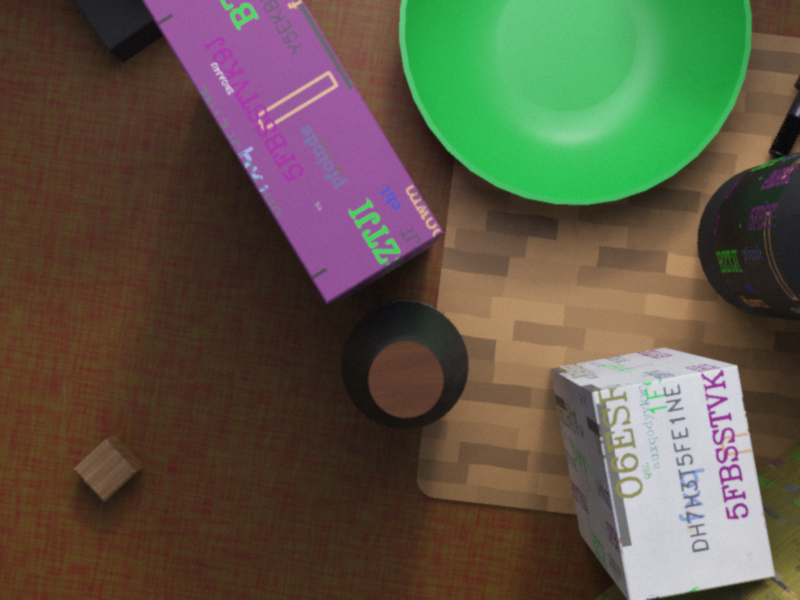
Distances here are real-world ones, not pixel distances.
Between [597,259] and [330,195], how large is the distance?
10.02 inches

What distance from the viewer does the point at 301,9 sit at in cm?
54.6

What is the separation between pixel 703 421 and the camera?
1.946 feet

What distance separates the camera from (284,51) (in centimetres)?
54.6

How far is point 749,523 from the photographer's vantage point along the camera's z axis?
0.59m

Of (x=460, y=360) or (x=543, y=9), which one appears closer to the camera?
(x=460, y=360)

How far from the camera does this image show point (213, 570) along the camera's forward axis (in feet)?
2.50

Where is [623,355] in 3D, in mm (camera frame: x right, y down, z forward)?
(128, 32, 755)

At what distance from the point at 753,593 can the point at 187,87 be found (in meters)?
0.41

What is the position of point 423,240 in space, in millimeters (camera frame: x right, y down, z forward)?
(10, -25, 547)

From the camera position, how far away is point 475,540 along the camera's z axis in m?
0.76

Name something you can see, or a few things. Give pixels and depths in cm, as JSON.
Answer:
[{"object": "bottle", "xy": [404, 364], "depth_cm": 52.6}, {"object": "cube", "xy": [108, 467], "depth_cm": 73.6}]

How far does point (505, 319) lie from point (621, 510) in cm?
18.8

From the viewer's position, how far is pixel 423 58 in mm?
728

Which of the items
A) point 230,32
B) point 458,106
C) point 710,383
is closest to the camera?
point 230,32

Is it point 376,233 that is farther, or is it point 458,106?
point 458,106

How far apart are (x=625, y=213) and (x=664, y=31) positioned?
0.10 metres

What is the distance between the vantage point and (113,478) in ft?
2.41
